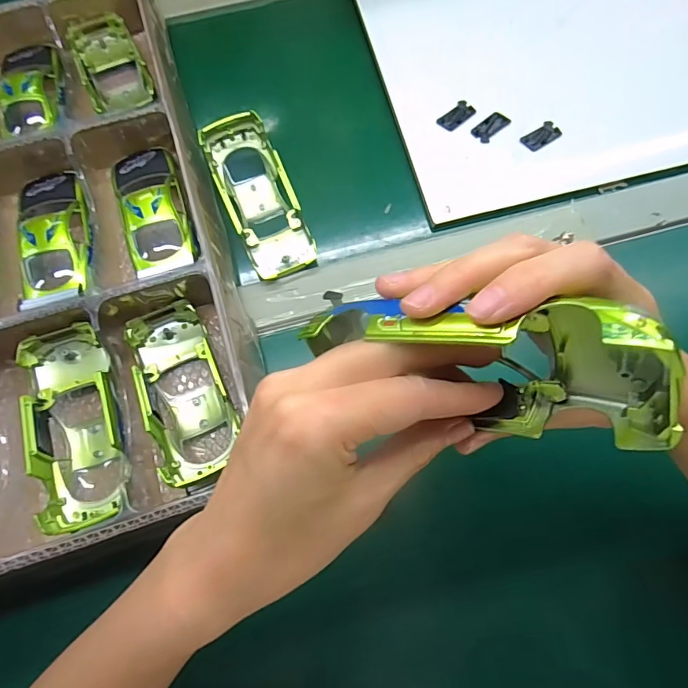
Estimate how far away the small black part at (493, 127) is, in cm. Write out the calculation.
Edge pixels: (476, 138), (504, 115)
True size ≈ 3.2 cm
Apparent size = √((504 − 476)² + (138 − 115)²) = 36 px
Focal length ≈ 450 px
Distance from the camera = focal length × true size ÷ apparent size = 450 × 3.2 ÷ 36 = 40.0 cm
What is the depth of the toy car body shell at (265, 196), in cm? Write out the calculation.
Edge pixels: (225, 117), (293, 273)
True size ≈ 13.9 cm
Apparent size = √((293 − 225)² + (273 − 117)²) = 170 px
Distance from the camera = focal length × true size ÷ apparent size = 450 × 13.9 ÷ 170 = 36.8 cm
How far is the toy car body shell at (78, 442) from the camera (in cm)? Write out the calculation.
Edge pixels: (54, 331), (88, 528)
True size ≈ 13.4 cm
Apparent size = √((88 − 54)² + (528 − 331)²) = 200 px
Distance from the camera = focal length × true size ÷ apparent size = 450 × 13.4 ÷ 200 = 30.1 cm
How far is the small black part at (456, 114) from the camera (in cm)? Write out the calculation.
Edge pixels: (442, 128), (470, 105)
True size ≈ 3.2 cm
Apparent size = √((470 − 442)² + (128 − 105)²) = 36 px
Distance from the camera = focal length × true size ÷ apparent size = 450 × 3.2 ÷ 36 = 40.0 cm
